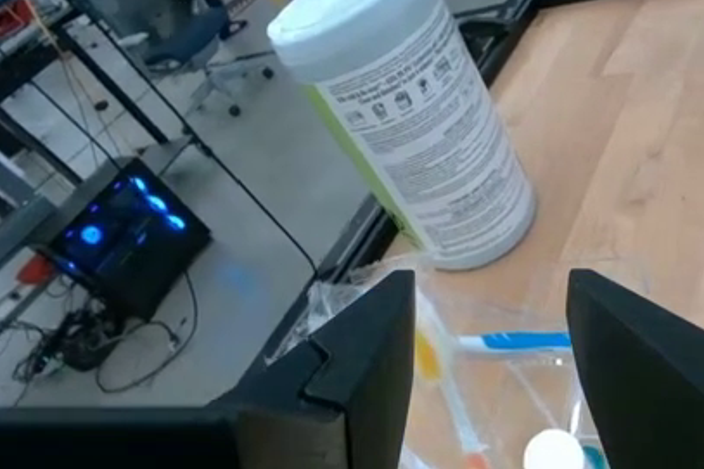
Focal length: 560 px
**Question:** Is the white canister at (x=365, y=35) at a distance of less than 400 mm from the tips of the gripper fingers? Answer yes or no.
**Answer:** yes

